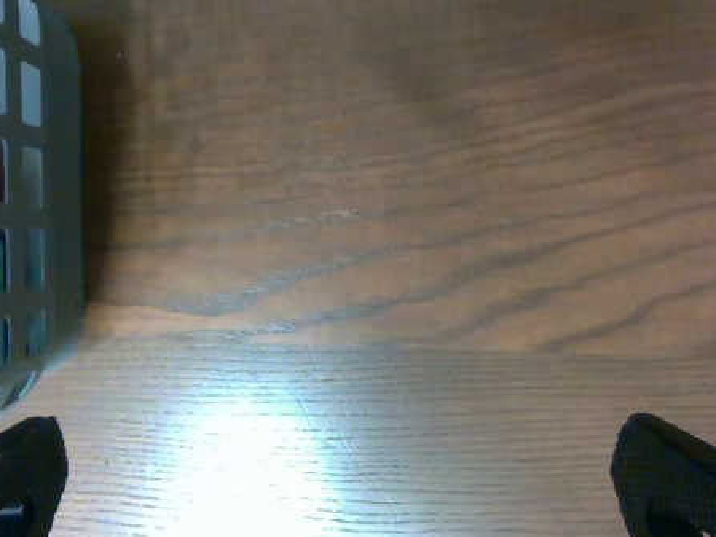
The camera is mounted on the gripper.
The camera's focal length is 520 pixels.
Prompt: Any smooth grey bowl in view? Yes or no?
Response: No.

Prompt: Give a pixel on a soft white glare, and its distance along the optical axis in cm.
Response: [243, 442], 26.6 centimeters

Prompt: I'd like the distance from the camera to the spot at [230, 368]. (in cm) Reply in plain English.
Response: It's about 26.5 centimeters away.

